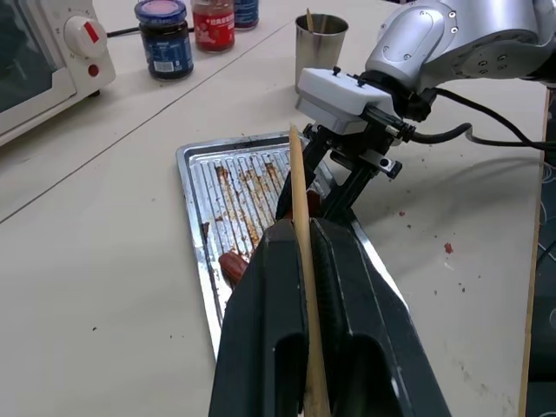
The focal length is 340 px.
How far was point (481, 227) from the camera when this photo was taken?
1.010 ft

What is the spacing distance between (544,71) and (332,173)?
0.19 metres

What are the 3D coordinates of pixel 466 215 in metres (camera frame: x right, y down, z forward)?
(0.178, 0.006, 0.317)

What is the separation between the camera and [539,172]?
364 millimetres

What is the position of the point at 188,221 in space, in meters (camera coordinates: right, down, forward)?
(-0.071, 0.011, 0.281)

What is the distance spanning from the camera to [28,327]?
22.3 centimetres

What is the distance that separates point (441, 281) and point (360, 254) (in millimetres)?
224

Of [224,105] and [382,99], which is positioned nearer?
[382,99]

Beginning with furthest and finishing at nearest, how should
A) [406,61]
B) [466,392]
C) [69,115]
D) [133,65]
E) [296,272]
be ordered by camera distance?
[133,65] > [69,115] > [406,61] > [466,392] > [296,272]

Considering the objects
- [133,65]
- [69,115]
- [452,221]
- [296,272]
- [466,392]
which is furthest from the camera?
[133,65]

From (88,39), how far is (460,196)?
396 millimetres

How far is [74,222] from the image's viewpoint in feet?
0.92

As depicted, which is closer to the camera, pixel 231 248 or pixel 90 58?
pixel 231 248

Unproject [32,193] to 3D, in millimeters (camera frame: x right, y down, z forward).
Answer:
(-213, -14, 301)

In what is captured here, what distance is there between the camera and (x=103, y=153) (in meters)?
0.34

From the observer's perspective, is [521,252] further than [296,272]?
Yes

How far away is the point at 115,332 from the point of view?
0.22 meters

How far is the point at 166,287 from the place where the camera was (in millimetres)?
243

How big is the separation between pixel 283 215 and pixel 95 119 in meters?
0.25

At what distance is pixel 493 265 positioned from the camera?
27.8cm

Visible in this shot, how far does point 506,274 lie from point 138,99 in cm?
41.6

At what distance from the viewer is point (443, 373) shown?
8.40 inches

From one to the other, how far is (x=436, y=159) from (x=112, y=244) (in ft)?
1.08
